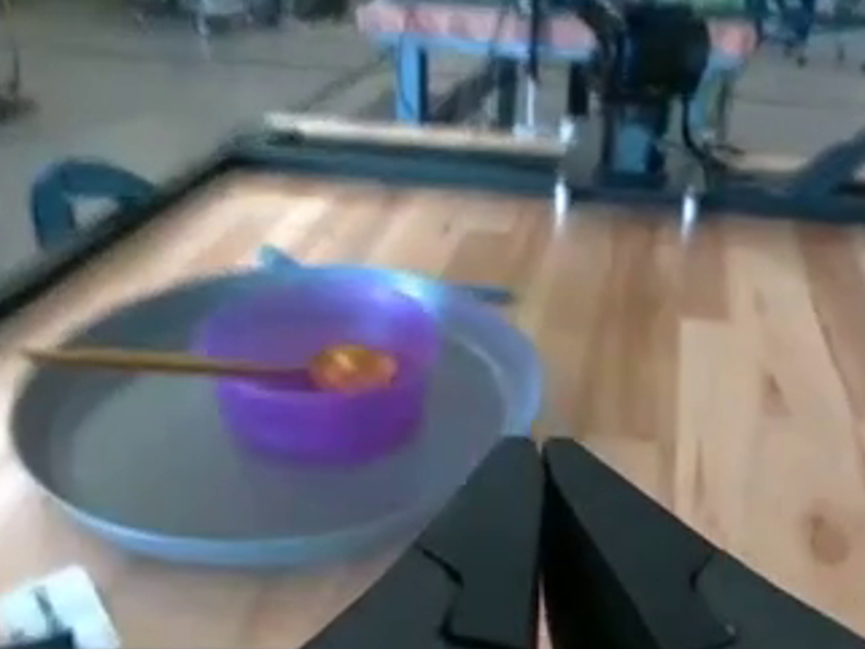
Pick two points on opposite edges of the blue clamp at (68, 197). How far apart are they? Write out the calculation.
Real span ≈ 8.5 cm
Edges: (31, 216), (126, 170)
Apparent span = sqrt((126 - 31)^2 + (216 - 170)^2) = 106 px
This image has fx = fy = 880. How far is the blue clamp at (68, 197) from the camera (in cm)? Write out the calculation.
Depth = focal length * real span / apparent span = 880 * 8.5 / 106 = 70.6 cm
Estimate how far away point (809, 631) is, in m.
0.062
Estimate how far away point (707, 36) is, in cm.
69.6
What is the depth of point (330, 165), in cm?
81.2
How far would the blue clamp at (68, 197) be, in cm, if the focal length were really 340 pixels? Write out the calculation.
Depth = focal length * real span / apparent span = 340 * 8.5 / 106 = 27.3 cm
